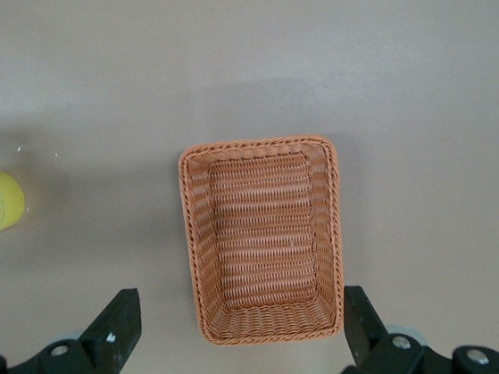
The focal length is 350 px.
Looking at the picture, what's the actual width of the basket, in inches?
9.3
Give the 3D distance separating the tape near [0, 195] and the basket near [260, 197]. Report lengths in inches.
17.0
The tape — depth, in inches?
22.4
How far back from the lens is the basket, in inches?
23.3
